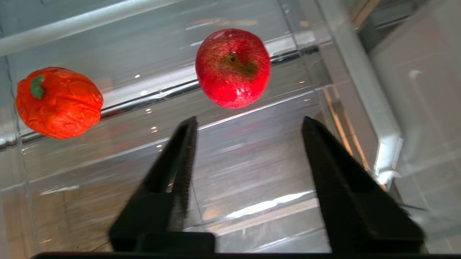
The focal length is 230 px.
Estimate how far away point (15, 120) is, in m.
0.305
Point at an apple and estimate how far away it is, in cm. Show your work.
Pixel: (232, 68)
Edges: (195, 68), (270, 68)
Size in the image = 270 - 195 = 75 px
Actual size ≈ 7.3 cm
Distance from the camera = focal length · actual size / size in the image = 230 · 7.3 / 75 = 22.4 cm
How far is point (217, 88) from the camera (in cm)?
22.2
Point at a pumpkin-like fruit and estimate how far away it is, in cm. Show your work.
Pixel: (58, 102)
Edges: (53, 138), (64, 68)
Size in the image = √((64 - 53)² + (138 - 68)²) = 71 px
Actual size ≈ 7.9 cm
Distance from the camera = focal length · actual size / size in the image = 230 · 7.9 / 71 = 25.6 cm
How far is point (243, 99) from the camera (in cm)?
22.8
